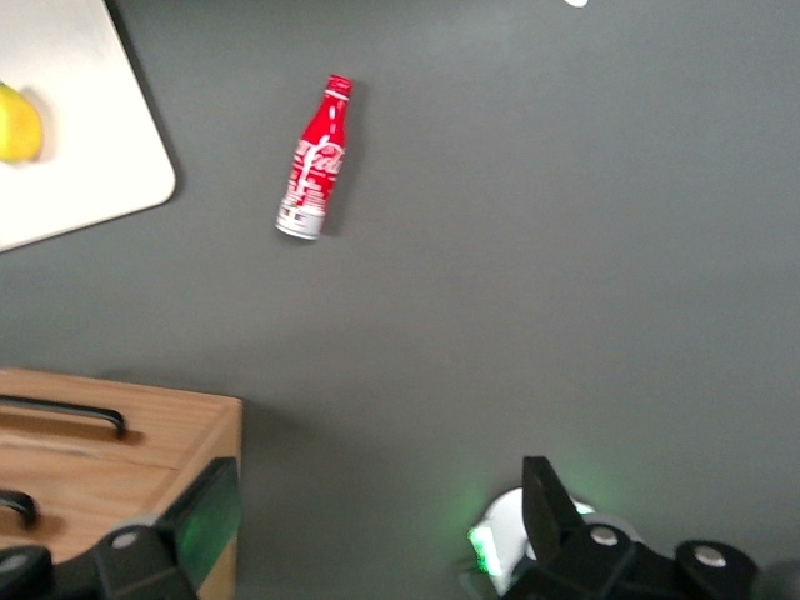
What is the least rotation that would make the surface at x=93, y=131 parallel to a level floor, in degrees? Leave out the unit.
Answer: 1
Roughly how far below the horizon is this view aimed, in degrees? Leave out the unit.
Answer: 73
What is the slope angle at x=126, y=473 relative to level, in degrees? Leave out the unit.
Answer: 89
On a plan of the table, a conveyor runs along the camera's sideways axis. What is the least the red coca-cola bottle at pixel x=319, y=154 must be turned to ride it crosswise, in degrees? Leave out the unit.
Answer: 20
